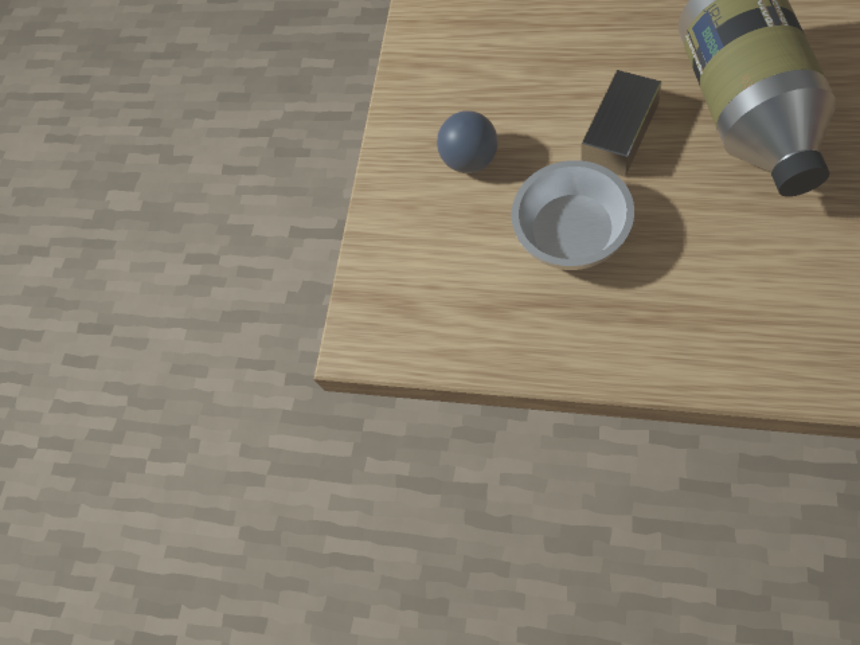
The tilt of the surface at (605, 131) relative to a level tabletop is 0 deg.
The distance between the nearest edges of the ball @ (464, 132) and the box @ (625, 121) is 2.3 in.
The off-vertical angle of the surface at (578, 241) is 90 deg.
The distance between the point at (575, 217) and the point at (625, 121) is 2.8 in.
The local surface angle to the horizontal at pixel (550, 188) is 65 deg.
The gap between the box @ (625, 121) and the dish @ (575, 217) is 0.5 in.
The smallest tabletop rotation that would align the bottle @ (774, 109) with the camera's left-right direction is 80 deg.
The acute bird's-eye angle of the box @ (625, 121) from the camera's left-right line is 64 deg.
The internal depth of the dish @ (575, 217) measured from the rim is 0.8 in.
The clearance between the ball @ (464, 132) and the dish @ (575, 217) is 1.4 in.
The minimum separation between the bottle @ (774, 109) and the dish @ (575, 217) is 2.7 in.
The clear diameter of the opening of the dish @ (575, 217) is 2.7 in.
